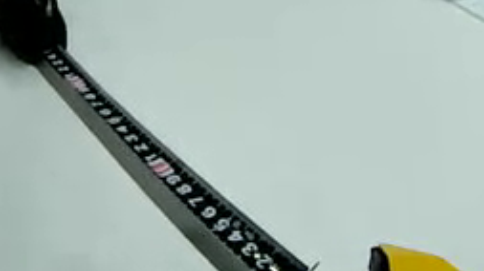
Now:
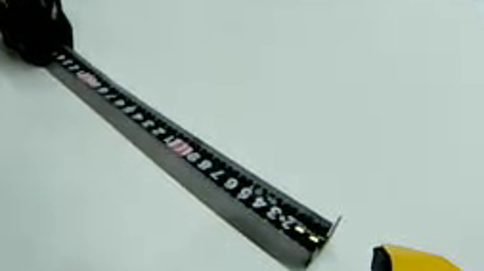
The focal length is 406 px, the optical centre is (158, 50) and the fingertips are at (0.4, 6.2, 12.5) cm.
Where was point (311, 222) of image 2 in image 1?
[286, 263]
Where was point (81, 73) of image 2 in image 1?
[70, 75]
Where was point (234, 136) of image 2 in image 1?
[214, 156]
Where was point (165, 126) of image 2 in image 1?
[148, 143]
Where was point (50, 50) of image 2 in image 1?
[42, 48]
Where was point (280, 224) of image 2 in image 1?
[254, 262]
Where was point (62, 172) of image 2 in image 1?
[40, 179]
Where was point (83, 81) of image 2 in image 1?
[71, 84]
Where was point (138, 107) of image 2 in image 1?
[123, 119]
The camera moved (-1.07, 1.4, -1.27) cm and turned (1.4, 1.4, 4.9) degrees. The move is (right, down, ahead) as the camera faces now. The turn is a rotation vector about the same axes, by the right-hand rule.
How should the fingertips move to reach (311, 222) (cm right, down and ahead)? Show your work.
Same point in image 1: (286, 263)
Lens distortion: too large to triangulate
Estimated depth ~ 18.3 cm
Right of the camera ~ 7.8 cm
Down from the camera ~ 8.8 cm
Offset = (right, down, depth) - fingertips = (7.8, 8.8, 18.3) - (0.4, 6.2, 12.5) = (7.4, 2.6, 5.8) cm
Between the fingers? no
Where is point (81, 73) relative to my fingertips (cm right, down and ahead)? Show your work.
Same point in image 1: (70, 75)
Lens distortion: small
With the camera's turn undone = (70, 75) rotated by (-1.4, -1.4, -4.9) degrees = (62, 93)
Parallax in y = 93 - 73 = 20 px
Pixels from centre = 93 - 50 = 43 px
Depth = (focal length * move down - pixels from centre * move ahead) / parallax = (406 * 1.4 - 43 * (-1.27)) / 20 = (568.4 - (-54.61)) / 20 = 623.01 / 20 = 31.2 cm
Right of the camera = (x - centre x) * depth / focal length = (81 - 158) * 31.2 / 406 = -5.9 cm
Down from the camera = (y - centre y) * depth / focal length = (73 - 50) * 31.2 / 406 = 1.8 cm
Offset = (right, down, depth) - fingertips = (-5.9, 1.8, 31.2) - (0.4, 6.2, 12.5) = (-6.3, -4.4, 18.7) cm
Between the fingers? no
